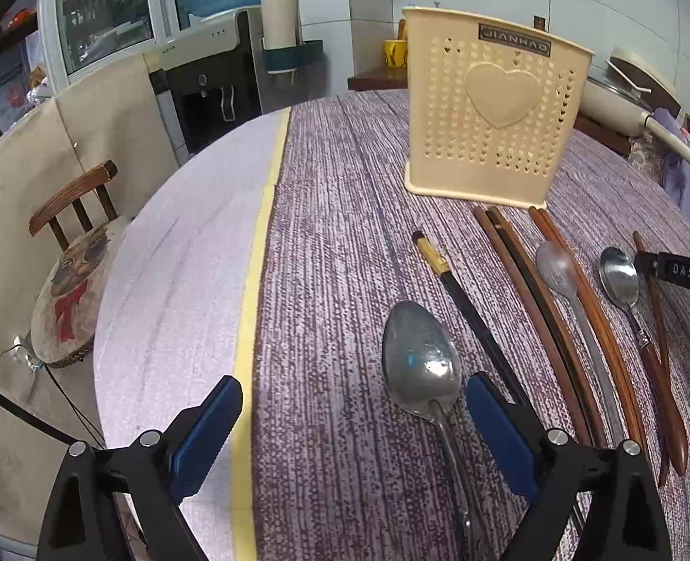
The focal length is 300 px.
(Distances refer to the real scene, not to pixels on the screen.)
The vector from the spot at <458, 123> to the spot at <388, 262> has a length of twelve centimetres.
The front-to-back separation from the spot at <449, 495> back to the spot at <246, 252> is eleven centimetres.
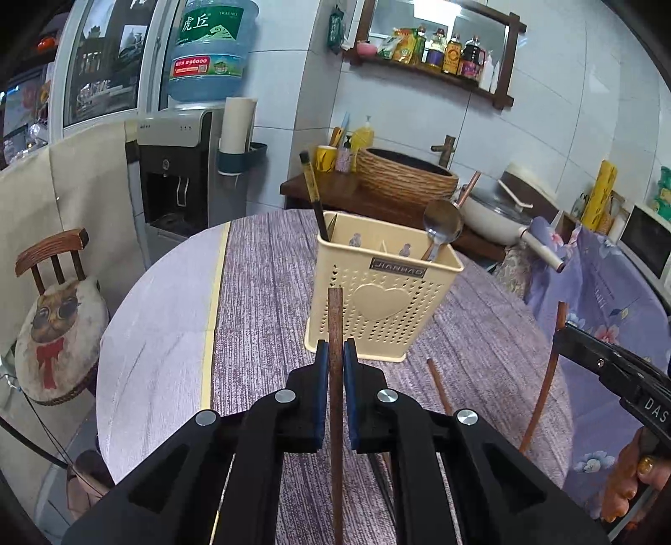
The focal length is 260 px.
The vector from the spot at <408, 288> to the spot at <155, 158> has a length of eighty-three centimetres.
The front-to-back separation from the spot at <204, 114> back to the spot at <272, 199> is forty centimetres.
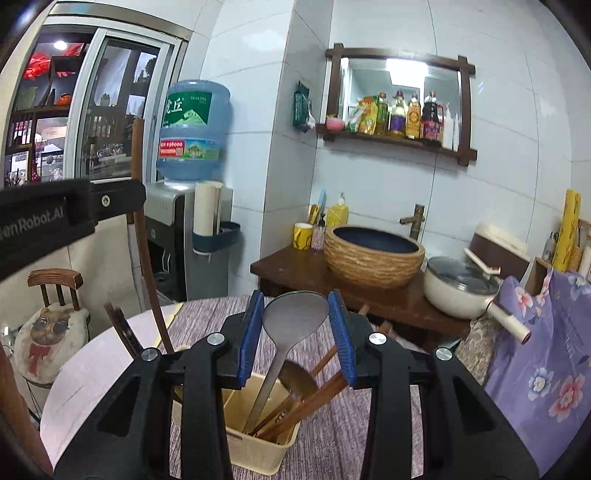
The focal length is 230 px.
The vector from the spot at <133, 232> to the spot at <297, 237> has a length of seventy-four centimetres.
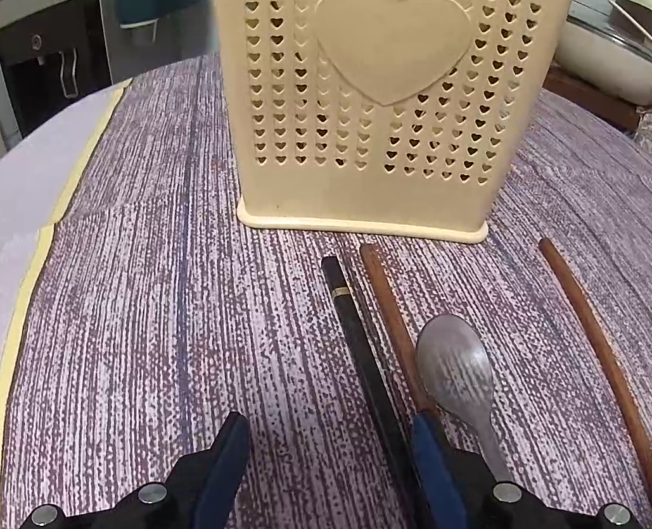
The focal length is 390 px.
The vector from the spot at <453, 133> to the spot at <428, 94> has a length of two centimetres.
